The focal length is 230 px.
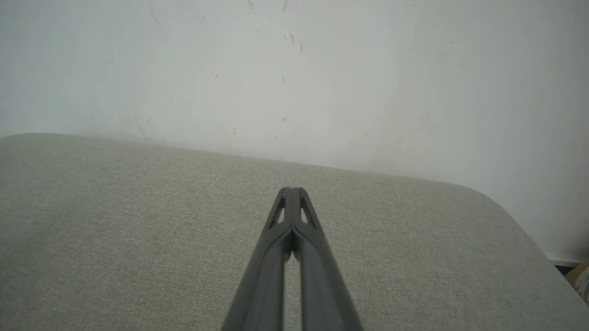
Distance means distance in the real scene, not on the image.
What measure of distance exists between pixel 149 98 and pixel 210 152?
0.234 m

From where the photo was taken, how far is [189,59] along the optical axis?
470 mm

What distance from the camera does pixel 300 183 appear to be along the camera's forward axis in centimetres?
37.1

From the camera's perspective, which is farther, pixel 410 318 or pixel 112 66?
pixel 112 66

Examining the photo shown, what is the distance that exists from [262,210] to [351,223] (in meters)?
0.121

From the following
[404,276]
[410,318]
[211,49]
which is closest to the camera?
[410,318]

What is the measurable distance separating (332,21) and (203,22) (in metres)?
0.244

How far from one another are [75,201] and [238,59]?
36.6 centimetres

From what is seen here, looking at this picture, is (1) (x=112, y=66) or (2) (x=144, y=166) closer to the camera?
(2) (x=144, y=166)

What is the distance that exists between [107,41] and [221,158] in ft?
1.212

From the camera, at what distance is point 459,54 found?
0.388 metres

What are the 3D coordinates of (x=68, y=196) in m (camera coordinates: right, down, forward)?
(-0.311, 0.020, 0.302)

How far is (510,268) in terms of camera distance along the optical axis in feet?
0.857

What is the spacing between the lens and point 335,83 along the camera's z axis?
1.486 feet

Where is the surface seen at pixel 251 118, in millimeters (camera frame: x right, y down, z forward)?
(-97, -147, 523)

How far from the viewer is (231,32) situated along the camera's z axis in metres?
0.431

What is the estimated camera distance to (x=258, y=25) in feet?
1.369

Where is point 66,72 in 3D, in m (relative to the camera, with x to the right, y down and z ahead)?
(-0.554, -0.267, 0.528)

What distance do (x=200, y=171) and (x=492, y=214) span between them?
0.479 m

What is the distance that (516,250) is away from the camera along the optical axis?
28.8 centimetres

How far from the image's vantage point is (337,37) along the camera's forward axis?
1.338 feet

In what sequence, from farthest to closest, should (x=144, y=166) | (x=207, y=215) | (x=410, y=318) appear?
1. (x=144, y=166)
2. (x=207, y=215)
3. (x=410, y=318)

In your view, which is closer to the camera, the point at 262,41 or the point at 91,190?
the point at 91,190
